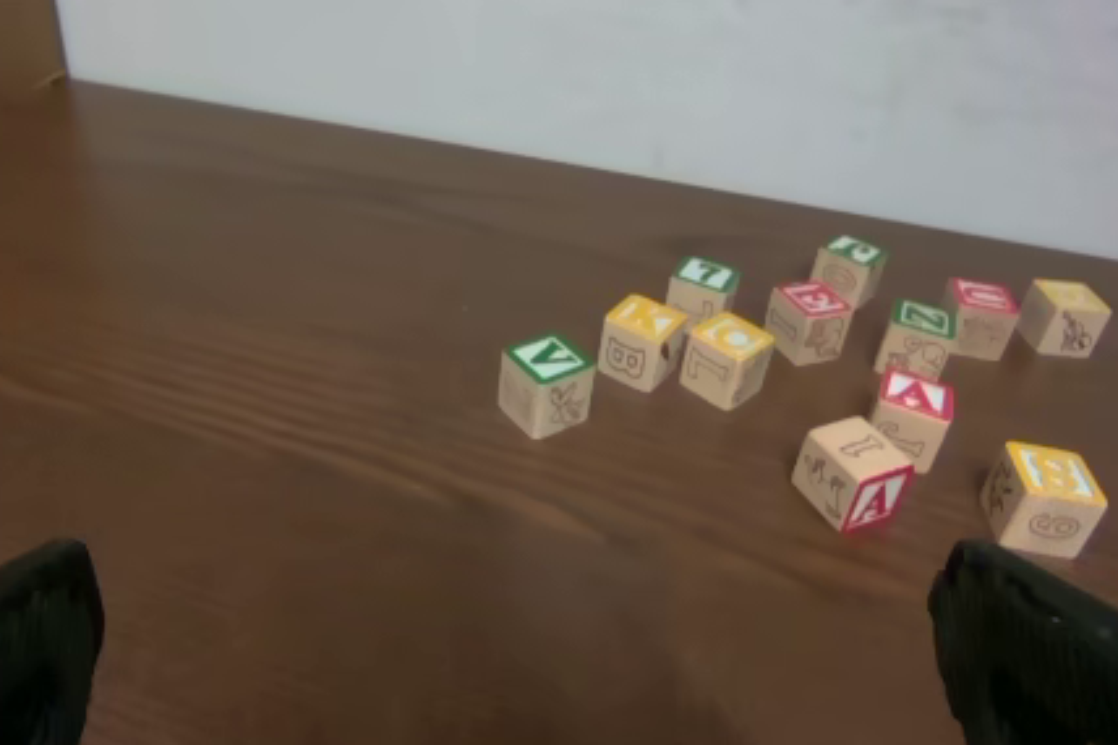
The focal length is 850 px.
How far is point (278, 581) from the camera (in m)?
0.293
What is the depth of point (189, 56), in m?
0.671
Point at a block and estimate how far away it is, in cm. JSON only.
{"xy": [1040, 495], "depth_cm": 31.6}
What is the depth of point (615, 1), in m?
0.568
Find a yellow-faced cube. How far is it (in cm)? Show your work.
Pixel: (727, 356)
Endpoints: (706, 399), (744, 322)
Apparent size = √((744 − 706)² + (399 − 322)²) = 86 px
Real size ≈ 4.0 cm
Distance = focal length × real size ÷ apparent size = 850 × 4.0 ÷ 86 = 39.5 cm
